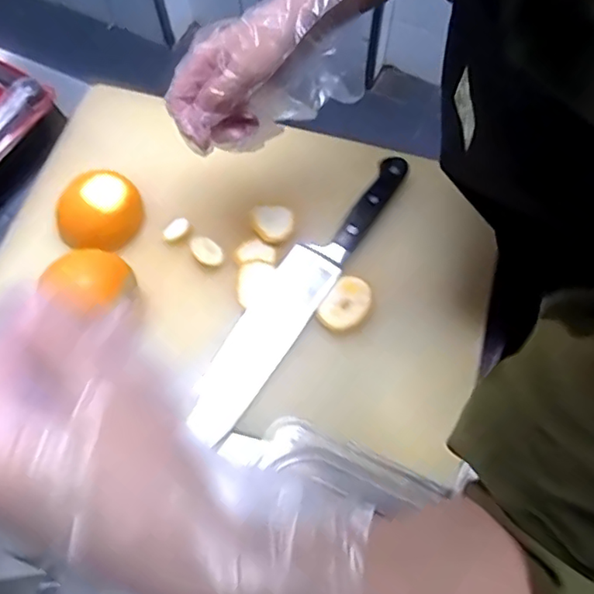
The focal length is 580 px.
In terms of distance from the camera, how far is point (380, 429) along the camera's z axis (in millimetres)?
480

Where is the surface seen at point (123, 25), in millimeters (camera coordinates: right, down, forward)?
(-507, -793, 1696)

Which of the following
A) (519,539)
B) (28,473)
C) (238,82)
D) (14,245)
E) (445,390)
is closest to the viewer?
(28,473)

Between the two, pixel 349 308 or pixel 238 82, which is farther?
pixel 349 308

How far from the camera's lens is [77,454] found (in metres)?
0.178

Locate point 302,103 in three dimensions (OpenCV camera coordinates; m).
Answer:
(0.004, -0.146, 0.438)

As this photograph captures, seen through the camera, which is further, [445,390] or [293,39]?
[445,390]

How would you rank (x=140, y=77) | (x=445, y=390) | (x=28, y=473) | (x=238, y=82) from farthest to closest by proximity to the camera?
(x=140, y=77) > (x=445, y=390) > (x=238, y=82) > (x=28, y=473)

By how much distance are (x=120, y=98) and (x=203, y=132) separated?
24.8cm

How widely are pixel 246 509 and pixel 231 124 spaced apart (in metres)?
0.320

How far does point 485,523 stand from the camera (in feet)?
0.943

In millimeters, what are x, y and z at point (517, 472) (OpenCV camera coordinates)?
(106, 85, 279)

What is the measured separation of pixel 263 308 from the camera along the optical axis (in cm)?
52.7

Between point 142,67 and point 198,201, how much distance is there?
49.57 inches

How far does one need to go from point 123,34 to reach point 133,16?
3.17 inches

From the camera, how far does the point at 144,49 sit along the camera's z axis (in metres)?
1.673

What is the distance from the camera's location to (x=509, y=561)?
26.4cm

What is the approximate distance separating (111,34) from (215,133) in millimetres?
1513

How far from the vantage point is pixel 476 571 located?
271 mm

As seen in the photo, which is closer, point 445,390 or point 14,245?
point 445,390

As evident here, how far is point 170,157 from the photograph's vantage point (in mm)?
599

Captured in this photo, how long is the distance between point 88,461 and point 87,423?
0.012 meters

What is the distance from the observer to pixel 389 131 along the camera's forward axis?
1.944 feet
